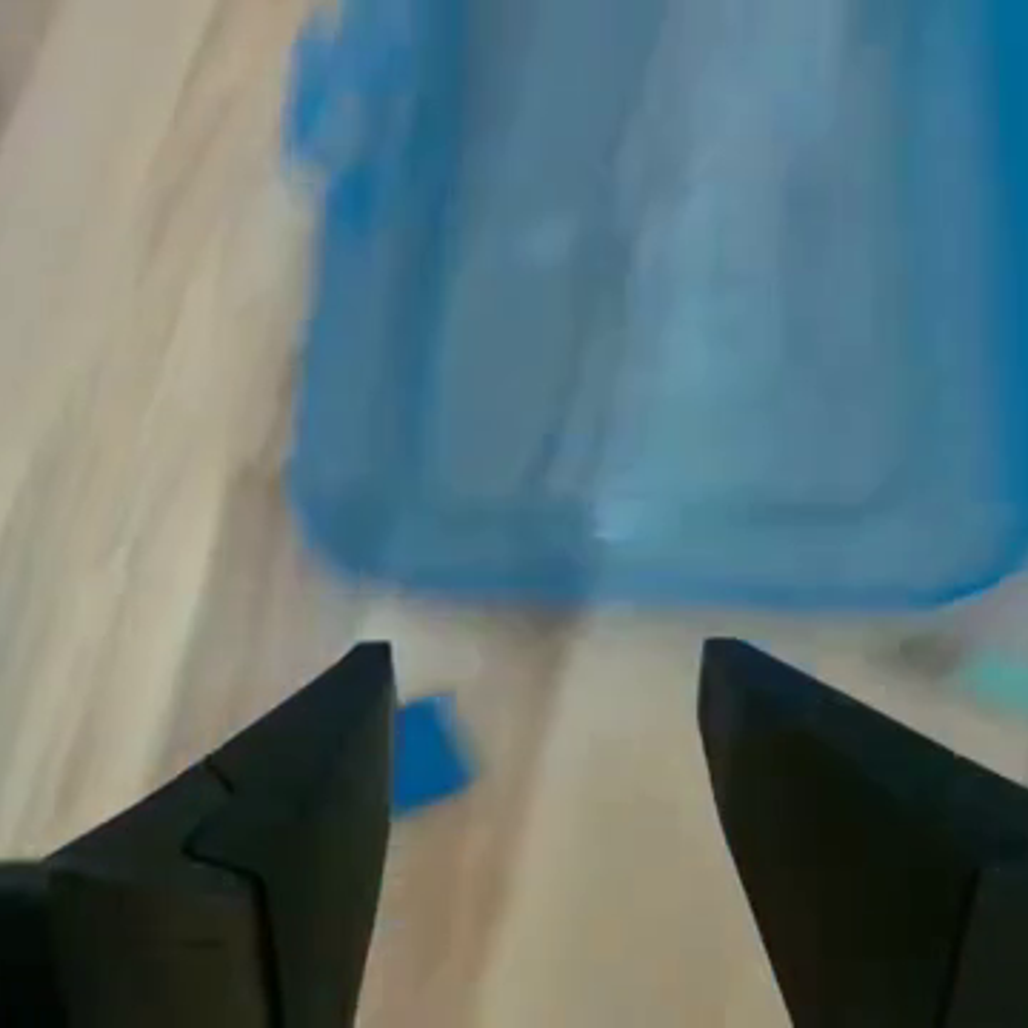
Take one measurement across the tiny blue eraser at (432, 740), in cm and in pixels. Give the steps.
Real span ≈ 2.1 cm
Endpoints: (432, 698), (432, 803)
Apparent span = 803 - 698 = 105 px
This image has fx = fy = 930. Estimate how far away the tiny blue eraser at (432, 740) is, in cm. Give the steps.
Distance from the camera = focal length × real span / apparent span = 930 × 2.1 / 105 = 18.6 cm
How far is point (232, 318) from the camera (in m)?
0.218
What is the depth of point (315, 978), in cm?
7.3
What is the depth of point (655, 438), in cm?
19.6
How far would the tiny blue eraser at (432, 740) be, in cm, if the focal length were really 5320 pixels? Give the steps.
Distance from the camera = focal length × real span / apparent span = 5320 × 2.1 / 105 = 106.4 cm
